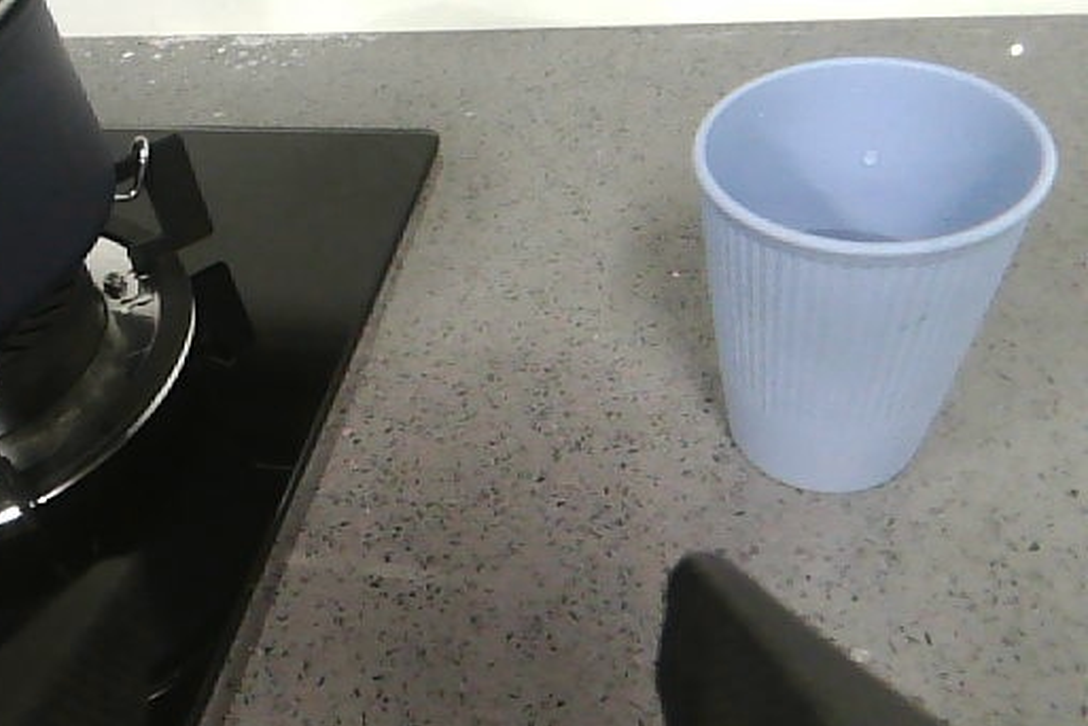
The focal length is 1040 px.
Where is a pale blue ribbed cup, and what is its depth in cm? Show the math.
Location: (872, 185)
Edge pixels: (734, 438), (921, 64)
Size in pixels = √((921 − 734)² + (438 − 64)²) = 418 px
True size ≈ 11.6 cm
Depth = focal length × true size ÷ size in pixels = 1040 × 11.6 ÷ 418 = 28.9 cm
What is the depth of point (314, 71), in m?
0.544
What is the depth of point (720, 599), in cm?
10.0
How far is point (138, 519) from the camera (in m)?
0.345
